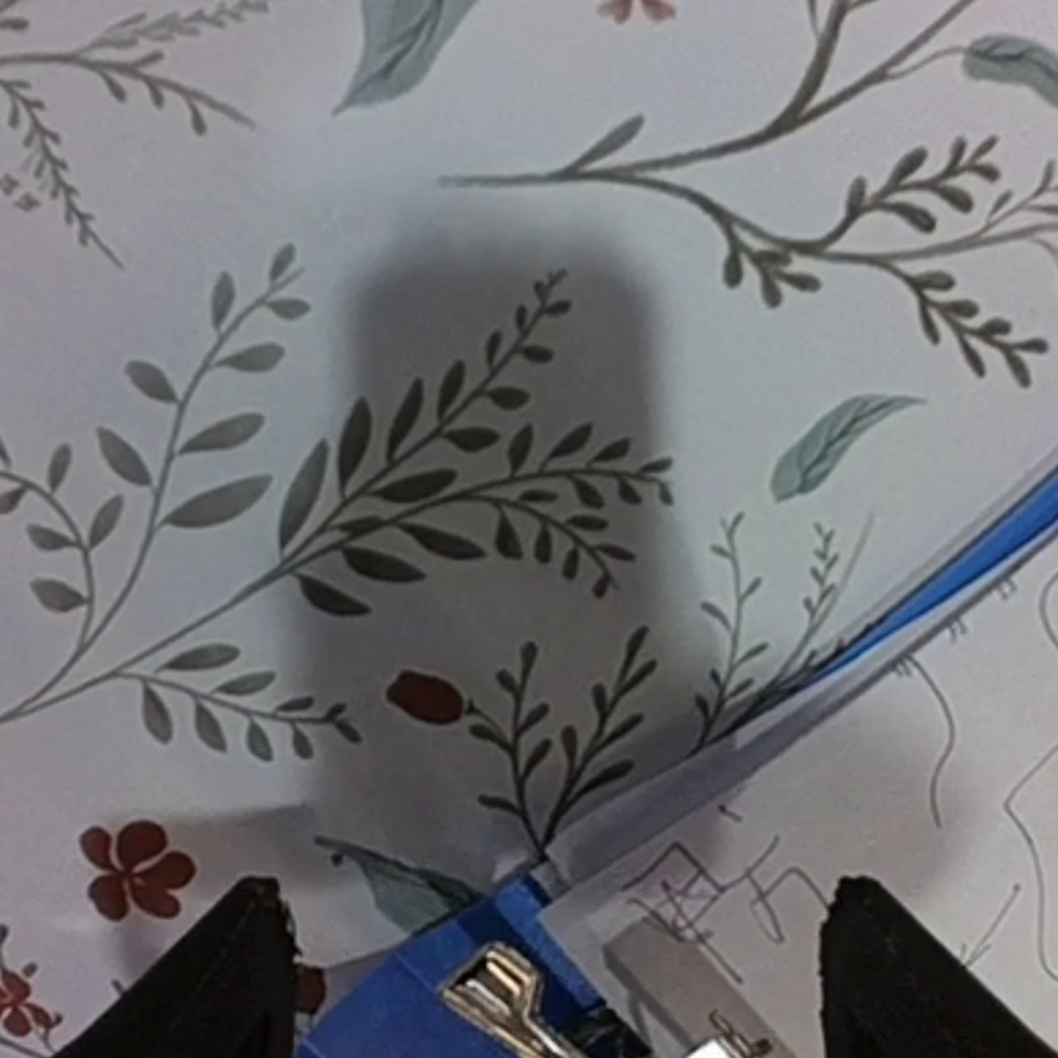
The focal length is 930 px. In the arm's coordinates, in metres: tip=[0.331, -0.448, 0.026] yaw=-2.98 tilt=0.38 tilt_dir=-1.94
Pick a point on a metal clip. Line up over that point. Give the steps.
Metal clip: pixel (499, 985)
Going straight down, the gripper lands at: (521, 831)
Error right in the picture ≈ -0.004 m
Error up in the picture ≈ -0.023 m
Picture right, in the arm's axes = (cos(yaw), sin(yaw)) = (cos(-2.98), sin(-2.98)) = (-0.987, -0.161)
Picture up, in the arm's axes = (-sin(yaw), cos(yaw)) = (0.161, -0.987)
Move = error right · picture right + error up · picture up = -0.004 · (-0.987, -0.161) + (-0.023) · (0.161, -0.987) = (0.000, 0.023) m
Goal = tip + move = (0.331, -0.448) + (0.000, 0.023) = (0.331, -0.425) m
Distance to move = √(0.000² + 0.023²) = 0.023 m
Lined up before moving (within 0.02 m)? 0.023 ≥ 0.02, so no
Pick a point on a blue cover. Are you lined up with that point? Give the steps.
Blue cover: pixel (390, 1053)
Going straight down, the gripper lands at: (521, 831)
Error right in the picture ≈ -0.019 m
Error up in the picture ≈ -0.037 m
Picture right, in the arm's axes = (cos(yaw), sin(yaw)) = (cos(-2.98), sin(-2.98)) = (-0.987, -0.161)
Picture up, in the arm's axes = (-sin(yaw), cos(yaw)) = (0.161, -0.987)
Move = error right · picture right + error up · picture up = -0.019 · (-0.987, -0.161) + (-0.037) · (0.161, -0.987) = (0.013, 0.040) m
Goal = tip + move = (0.331, -0.448) + (0.013, 0.040) = (0.344, -0.408) m
Distance to move = √(0.013² + 0.040²) = 0.042 m
Lined up (within 0.02 m)? 0.042 ≥ 0.02, so no
